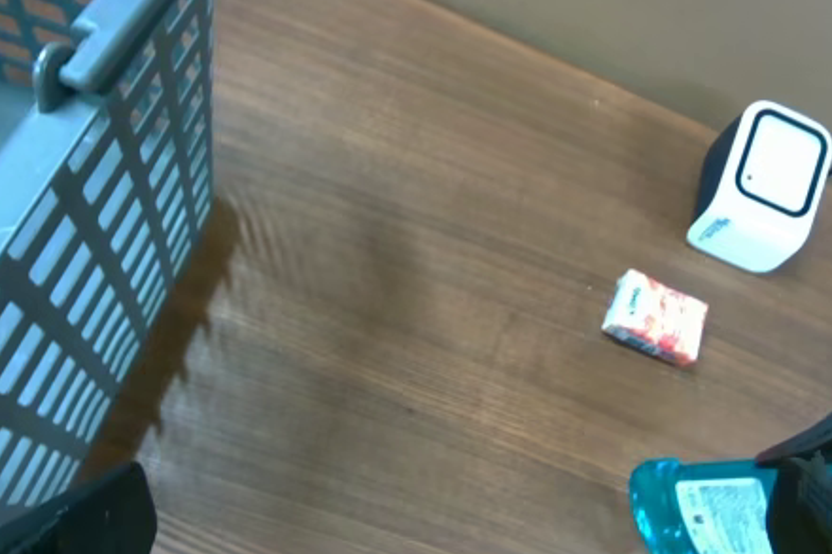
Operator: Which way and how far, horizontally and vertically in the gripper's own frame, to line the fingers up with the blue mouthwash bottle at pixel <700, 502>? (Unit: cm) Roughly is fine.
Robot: 14 to the right and 20 down
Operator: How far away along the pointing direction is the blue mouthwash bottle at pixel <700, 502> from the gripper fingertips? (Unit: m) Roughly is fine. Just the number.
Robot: 0.19
